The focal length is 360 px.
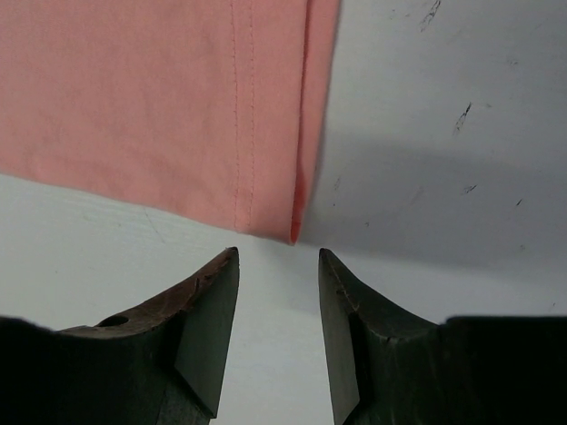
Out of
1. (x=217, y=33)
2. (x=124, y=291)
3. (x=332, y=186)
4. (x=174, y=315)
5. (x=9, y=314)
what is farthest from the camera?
(x=9, y=314)

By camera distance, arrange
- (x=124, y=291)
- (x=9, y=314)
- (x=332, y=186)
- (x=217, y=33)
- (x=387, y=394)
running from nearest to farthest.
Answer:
(x=387, y=394), (x=217, y=33), (x=332, y=186), (x=124, y=291), (x=9, y=314)

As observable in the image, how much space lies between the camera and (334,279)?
0.106 m

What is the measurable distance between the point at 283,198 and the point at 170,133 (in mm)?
53

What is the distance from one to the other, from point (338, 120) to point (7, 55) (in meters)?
0.132

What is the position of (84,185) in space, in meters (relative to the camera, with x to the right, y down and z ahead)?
(-0.093, -0.013, 0.168)

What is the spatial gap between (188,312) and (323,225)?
87 mm

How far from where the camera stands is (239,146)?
5.65 inches

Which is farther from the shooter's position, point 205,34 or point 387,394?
point 205,34

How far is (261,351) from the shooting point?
21.0 cm

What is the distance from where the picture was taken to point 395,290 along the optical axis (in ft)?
0.555

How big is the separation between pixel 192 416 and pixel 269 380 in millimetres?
150

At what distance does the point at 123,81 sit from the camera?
138 mm

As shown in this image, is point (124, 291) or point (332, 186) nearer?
point (332, 186)

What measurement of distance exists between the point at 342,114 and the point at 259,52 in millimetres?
37

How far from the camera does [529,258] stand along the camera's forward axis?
148 mm

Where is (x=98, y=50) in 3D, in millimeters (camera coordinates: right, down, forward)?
(-69, -61, 134)

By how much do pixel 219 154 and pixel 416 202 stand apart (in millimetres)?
83

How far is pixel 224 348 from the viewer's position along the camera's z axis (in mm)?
124

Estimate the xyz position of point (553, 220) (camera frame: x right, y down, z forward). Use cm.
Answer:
(10.7, 0.3, 13.8)

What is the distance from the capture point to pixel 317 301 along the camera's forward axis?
0.182 m

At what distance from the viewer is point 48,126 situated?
0.508 feet

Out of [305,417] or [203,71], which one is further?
[305,417]
